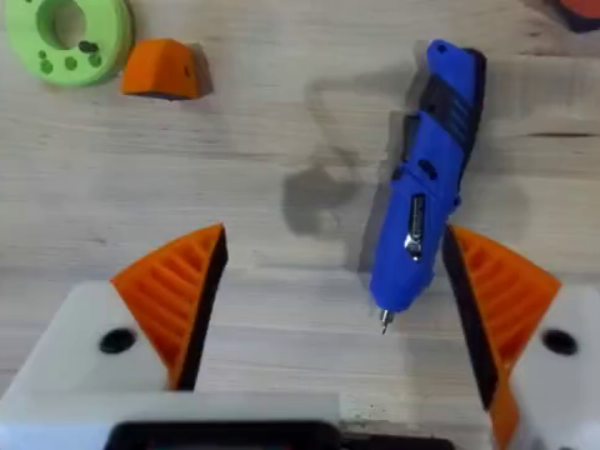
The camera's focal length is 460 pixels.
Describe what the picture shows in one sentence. A blue screwdriver-like tool lies on a pale wooden surface between two gripper fingers, with a green ring-shaped piece and a small orange block near the top left.
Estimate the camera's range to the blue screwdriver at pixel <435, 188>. From the viewpoint of this photo, the blue screwdriver at pixel <435, 188> is 32.4 cm away.
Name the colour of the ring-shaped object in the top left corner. Light green
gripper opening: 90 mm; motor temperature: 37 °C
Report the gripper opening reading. 90 mm
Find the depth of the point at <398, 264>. Relative to the camera, the point at <398, 264> sits at a depth of 33.8 cm.
